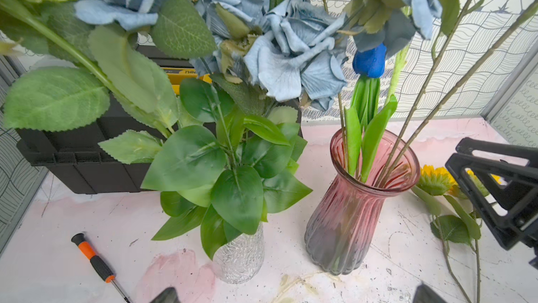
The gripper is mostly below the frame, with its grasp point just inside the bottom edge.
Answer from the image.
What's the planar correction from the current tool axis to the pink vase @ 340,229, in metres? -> 0.057 metres right, 0.124 metres down
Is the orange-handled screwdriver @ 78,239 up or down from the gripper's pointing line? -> Down
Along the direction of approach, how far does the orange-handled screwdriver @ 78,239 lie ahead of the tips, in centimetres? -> 21.7 centimetres
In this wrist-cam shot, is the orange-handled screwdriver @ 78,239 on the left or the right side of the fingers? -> Left
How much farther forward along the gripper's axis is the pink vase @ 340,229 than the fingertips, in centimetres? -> 18.2 centimetres
